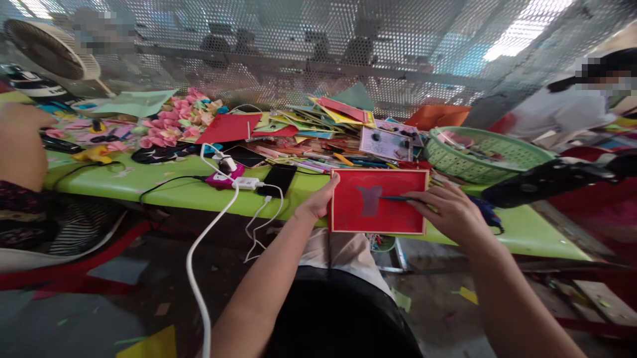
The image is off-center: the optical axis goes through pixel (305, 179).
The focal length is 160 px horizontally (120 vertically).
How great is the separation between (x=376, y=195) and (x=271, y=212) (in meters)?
0.24

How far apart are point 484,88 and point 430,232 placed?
0.67m

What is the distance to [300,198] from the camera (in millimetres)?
397

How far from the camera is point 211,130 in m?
0.57

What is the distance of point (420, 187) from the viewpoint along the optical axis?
327 millimetres

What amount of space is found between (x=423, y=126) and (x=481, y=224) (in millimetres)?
639

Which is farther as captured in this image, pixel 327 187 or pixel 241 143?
pixel 241 143

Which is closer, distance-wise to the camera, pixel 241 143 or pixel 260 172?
pixel 260 172

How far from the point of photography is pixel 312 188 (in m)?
0.43

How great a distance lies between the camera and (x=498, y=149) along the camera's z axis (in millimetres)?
575

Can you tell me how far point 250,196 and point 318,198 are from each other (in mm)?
176

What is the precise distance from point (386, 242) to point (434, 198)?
1053 mm

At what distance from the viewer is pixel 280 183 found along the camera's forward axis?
0.42 meters

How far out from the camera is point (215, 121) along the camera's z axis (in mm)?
613

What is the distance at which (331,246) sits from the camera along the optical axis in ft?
1.93

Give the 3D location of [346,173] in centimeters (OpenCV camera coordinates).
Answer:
(8.9, -1.7, 34.0)

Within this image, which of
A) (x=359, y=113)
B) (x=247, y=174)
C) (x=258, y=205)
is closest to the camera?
(x=258, y=205)

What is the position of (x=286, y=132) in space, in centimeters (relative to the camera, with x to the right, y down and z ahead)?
(-5.8, -19.3, 49.1)

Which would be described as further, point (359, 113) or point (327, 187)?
point (359, 113)

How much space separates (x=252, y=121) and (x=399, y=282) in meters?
1.41

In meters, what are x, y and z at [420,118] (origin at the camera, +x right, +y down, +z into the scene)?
(0.466, -0.328, 0.640)

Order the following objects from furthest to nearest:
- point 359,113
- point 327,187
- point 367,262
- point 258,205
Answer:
point 359,113 > point 367,262 > point 258,205 > point 327,187

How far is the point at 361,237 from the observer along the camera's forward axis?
1.885ft
